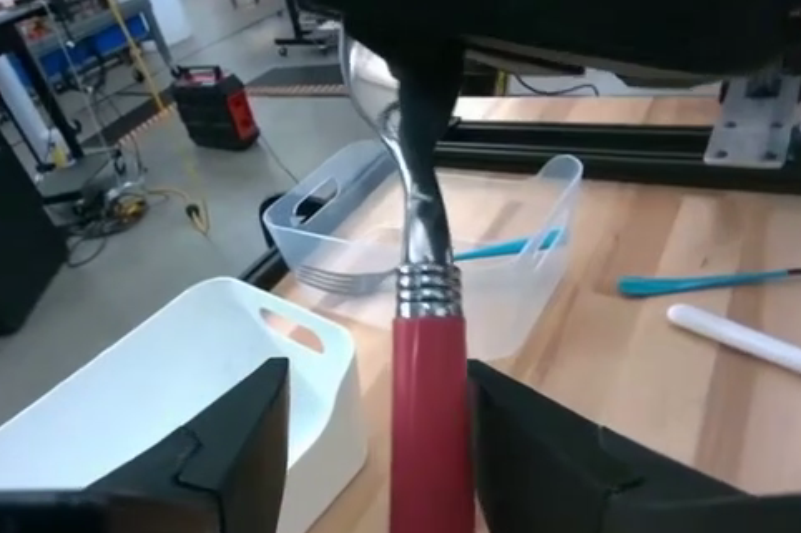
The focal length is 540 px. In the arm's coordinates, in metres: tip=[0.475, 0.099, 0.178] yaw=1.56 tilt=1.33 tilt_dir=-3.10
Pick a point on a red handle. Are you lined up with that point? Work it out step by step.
Red handle: at (431, 432)
Where the gripper would land if lowered straight down: below the image
Error right in the image ≈ 0.009 m
Error up in the image ≈ -0.018 m, after correcting for the viewing angle (in raw pixels, the point is above the landing spot)
Image right, in the arm's axes = (cos(yaw), sin(yaw)) = (cos(1.56), sin(1.56)) = (0.011, 1.000)
Image up, in the arm's axes = (-sin(yaw), cos(yaw)) = (-1.000, 0.011)
Move = error right × image right + error up × image up = 0.009 × (0.011, 1.000) + (-0.018) × (-1.000, 0.011) = (0.018, 0.009) m
New position = tip + move = (0.475, 0.099) + (0.018, 0.009) = (0.493, 0.108) m
Distance to move = √(0.018² + 0.009²) = 0.02012 m
Lined up (within 0.02 m)? 0.02012 ≥ 0.02, so no
